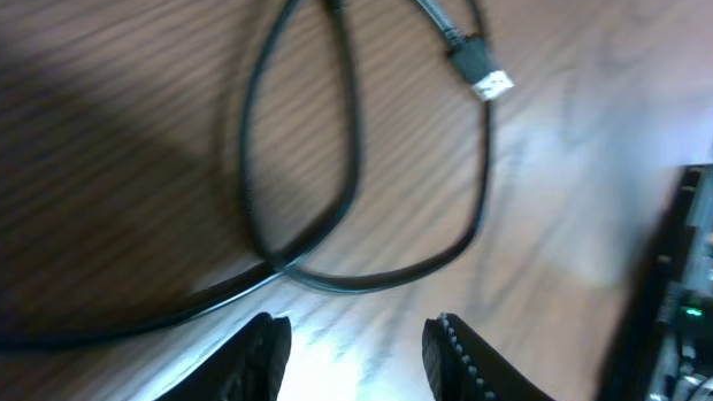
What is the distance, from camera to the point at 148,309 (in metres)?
0.103

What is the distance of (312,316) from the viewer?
13.4cm

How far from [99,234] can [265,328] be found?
0.170 feet

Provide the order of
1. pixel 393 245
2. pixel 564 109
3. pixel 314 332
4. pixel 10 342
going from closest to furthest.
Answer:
pixel 10 342, pixel 314 332, pixel 393 245, pixel 564 109

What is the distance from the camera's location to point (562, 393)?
249 mm

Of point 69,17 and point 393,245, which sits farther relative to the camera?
point 393,245

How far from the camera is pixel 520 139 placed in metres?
0.221

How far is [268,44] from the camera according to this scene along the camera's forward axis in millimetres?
126

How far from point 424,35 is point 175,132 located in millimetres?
121

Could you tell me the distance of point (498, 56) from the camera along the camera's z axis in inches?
8.21

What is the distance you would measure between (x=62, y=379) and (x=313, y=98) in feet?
0.359

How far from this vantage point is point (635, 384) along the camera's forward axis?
282 millimetres

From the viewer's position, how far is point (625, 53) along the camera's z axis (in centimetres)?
32.9

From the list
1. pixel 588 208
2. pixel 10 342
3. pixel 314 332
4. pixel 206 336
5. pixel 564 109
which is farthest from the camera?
pixel 588 208

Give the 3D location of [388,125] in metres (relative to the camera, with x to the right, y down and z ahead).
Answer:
(0.013, -0.032, 0.158)

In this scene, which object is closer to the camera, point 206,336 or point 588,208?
point 206,336

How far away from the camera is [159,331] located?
4.12 inches

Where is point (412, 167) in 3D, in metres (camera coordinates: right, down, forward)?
(0.025, -0.015, 0.166)

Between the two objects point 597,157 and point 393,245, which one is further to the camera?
point 597,157

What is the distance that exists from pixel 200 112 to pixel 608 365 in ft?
1.148

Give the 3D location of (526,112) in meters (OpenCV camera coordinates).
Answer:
(0.103, -0.054, 0.226)

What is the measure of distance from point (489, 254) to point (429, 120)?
0.081 m

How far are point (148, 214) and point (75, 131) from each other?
27mm
